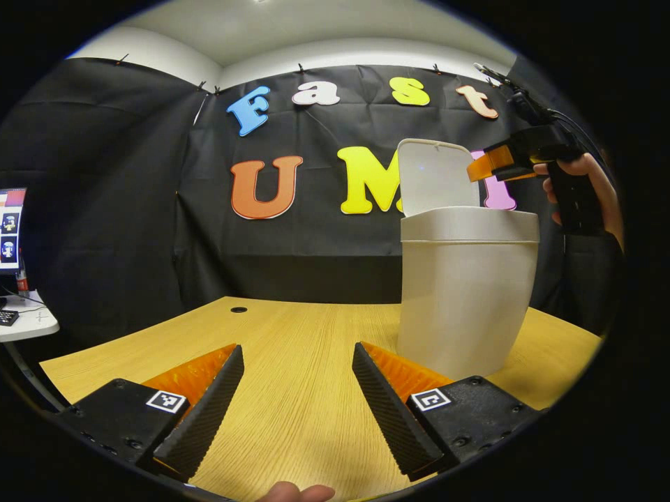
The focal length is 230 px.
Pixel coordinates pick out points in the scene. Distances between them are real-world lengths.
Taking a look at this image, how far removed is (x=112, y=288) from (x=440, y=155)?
0.981 meters

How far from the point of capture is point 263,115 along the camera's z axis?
778mm

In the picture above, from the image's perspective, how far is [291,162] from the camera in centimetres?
75.7

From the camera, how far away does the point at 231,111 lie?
2.570 ft

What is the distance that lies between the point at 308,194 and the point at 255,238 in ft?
0.830

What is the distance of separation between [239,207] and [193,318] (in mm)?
486

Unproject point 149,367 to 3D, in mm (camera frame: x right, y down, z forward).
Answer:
(-296, 223, 220)

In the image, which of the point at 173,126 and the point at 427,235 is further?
the point at 173,126

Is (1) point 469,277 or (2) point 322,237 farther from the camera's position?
(2) point 322,237

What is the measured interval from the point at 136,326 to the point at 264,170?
82.5cm

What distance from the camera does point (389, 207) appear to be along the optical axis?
71.7 centimetres

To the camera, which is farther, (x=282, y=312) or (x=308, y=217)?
(x=308, y=217)

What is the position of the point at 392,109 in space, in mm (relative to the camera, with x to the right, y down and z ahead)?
(270, -671, 739)

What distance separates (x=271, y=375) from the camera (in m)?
0.284

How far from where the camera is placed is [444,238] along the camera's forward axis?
8.88 inches

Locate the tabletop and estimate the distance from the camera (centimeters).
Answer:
(303, 335), 44.3 centimeters

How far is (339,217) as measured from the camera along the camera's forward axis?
722mm

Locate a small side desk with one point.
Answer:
(21, 323)

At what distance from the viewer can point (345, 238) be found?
714 mm
